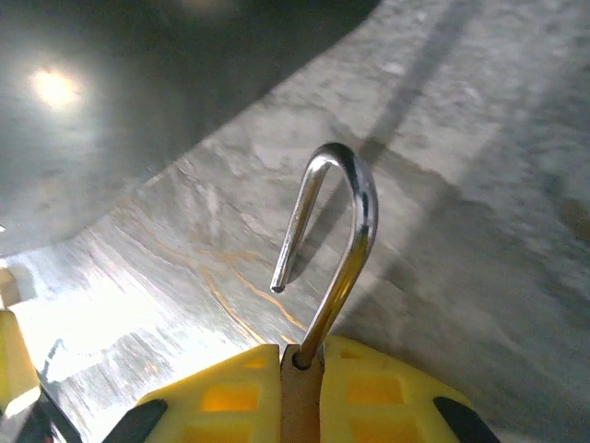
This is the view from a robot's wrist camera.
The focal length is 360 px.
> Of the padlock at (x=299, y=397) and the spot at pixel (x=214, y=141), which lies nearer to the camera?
The padlock at (x=299, y=397).
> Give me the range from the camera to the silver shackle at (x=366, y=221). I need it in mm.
Around 61 mm.
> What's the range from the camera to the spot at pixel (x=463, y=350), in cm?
Around 7.2 cm.
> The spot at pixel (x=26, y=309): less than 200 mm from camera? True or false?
False.
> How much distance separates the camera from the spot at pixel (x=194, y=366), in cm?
Around 15.2 cm.
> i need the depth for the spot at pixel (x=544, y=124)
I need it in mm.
Around 55 mm.
